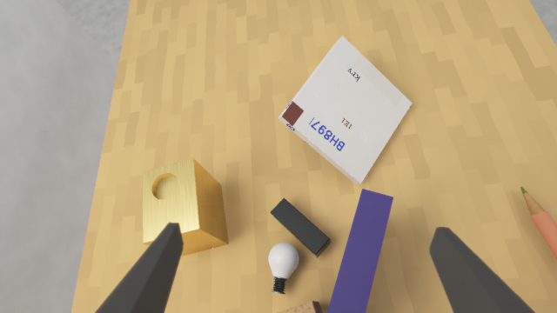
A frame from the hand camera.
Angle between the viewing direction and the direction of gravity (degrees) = 27 deg
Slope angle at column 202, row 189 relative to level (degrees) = 90 deg
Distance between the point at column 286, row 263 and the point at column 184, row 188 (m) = 0.118 m
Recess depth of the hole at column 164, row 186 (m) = 0.008 m
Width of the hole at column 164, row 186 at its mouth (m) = 0.026 m
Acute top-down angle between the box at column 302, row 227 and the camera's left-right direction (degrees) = 44 deg
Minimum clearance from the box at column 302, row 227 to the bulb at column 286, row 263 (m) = 0.008 m
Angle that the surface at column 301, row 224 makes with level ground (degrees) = 0 deg
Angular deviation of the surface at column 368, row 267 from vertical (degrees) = 90 deg
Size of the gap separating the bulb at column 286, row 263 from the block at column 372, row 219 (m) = 0.042 m
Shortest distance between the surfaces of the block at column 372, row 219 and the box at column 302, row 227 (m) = 0.019 m
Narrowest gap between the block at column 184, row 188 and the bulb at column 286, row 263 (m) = 0.050 m
